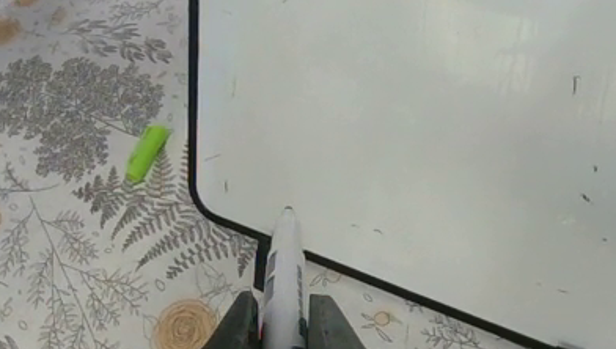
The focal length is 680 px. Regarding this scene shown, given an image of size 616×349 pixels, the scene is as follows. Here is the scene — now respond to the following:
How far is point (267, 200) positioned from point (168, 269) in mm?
86

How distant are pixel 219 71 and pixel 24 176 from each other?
199mm

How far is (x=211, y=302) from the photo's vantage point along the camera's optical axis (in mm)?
393

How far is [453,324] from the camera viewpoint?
0.36 metres

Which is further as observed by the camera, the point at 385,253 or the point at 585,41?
the point at 385,253

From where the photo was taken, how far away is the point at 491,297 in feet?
1.06

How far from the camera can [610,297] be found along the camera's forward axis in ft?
0.96

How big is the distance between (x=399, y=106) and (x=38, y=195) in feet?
0.90

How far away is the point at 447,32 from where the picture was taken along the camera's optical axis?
290 millimetres

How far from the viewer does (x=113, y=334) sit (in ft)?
1.29

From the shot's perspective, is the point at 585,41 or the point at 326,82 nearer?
the point at 585,41

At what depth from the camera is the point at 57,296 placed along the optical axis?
0.41 meters

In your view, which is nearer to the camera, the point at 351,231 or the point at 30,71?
the point at 351,231

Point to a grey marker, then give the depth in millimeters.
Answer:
(283, 268), 165 millimeters

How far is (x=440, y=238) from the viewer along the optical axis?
325 mm

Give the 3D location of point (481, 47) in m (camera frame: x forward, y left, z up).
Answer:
(0.284, -0.071, 0.051)

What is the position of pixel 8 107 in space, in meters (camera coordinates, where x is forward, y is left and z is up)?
(0.512, 0.227, 0.050)

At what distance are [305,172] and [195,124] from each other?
0.234 feet
